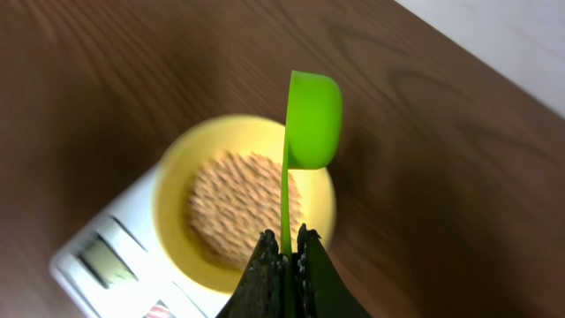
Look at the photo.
Is point (431,32) further away from the camera than point (476,253)? -> yep
Tell me whether point (87,193) is closer to the camera than point (350,71). -> yep
Find the depth of point (430,177). -> about 302 millimeters
How far from the camera would you say point (100,229) is? -> about 233 millimeters
What's the range from the camera to point (160,176)? -> about 188 millimeters
distance point (431,32) and point (430,177) -> about 206 millimeters
